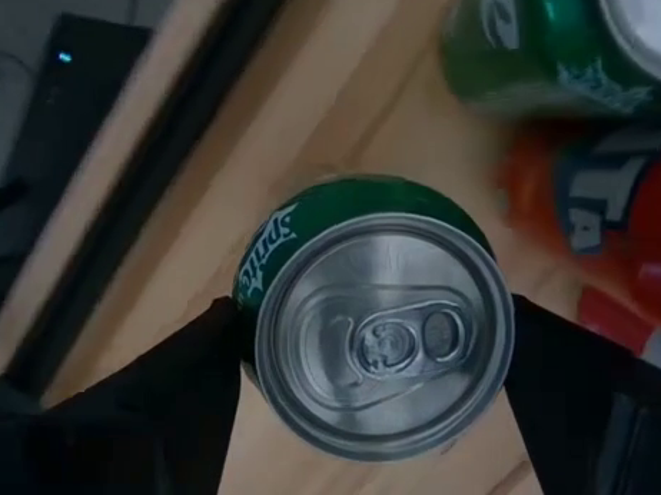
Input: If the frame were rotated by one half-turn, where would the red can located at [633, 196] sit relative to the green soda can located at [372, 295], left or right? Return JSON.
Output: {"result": "left"}
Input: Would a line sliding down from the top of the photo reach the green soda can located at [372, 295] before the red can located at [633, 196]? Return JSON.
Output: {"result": "no"}
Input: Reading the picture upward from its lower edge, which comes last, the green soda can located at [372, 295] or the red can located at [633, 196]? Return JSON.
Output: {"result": "the red can"}
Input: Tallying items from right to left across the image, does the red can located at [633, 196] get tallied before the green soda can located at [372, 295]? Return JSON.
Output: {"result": "yes"}
